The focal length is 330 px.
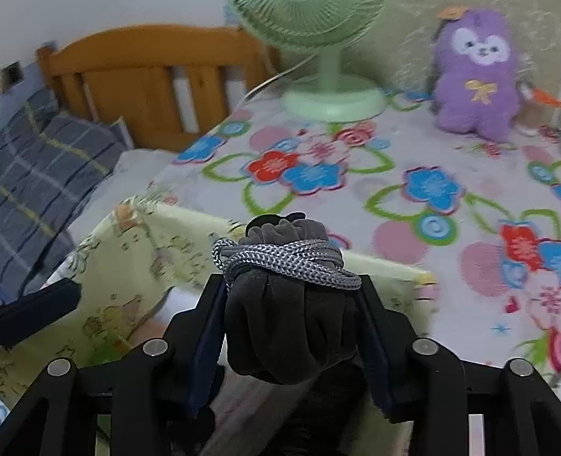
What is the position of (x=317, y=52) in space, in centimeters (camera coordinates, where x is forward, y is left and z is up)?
(39.7, -4.8, 23.3)

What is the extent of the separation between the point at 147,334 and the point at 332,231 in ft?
0.620

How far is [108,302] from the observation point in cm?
20.0

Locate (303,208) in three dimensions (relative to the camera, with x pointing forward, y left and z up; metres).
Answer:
(0.340, -0.024, 0.019)

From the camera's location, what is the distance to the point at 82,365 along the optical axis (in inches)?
7.03

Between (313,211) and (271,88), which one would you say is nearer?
(313,211)

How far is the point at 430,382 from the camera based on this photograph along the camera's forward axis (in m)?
0.066

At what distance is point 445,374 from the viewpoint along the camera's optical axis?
0.219ft

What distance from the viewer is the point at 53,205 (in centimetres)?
69.2

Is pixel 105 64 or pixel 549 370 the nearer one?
pixel 549 370

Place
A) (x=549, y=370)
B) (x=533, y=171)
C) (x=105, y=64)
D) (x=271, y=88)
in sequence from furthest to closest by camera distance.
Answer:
(x=105, y=64) → (x=271, y=88) → (x=533, y=171) → (x=549, y=370)

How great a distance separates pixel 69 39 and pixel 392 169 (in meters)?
1.083

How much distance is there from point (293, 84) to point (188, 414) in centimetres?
55.3

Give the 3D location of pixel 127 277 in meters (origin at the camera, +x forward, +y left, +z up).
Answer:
(0.215, 0.107, -0.036)

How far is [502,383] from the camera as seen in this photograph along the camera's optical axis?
0.064 meters

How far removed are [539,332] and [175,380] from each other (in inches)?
11.01

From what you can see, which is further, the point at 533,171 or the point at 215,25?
the point at 215,25

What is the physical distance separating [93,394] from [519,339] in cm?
28.2

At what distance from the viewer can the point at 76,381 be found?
68 mm

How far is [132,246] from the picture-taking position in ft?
0.701

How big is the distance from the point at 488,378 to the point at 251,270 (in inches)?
3.14

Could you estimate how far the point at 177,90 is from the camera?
2.549 feet

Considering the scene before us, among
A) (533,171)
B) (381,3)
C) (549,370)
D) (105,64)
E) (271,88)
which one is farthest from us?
(105,64)
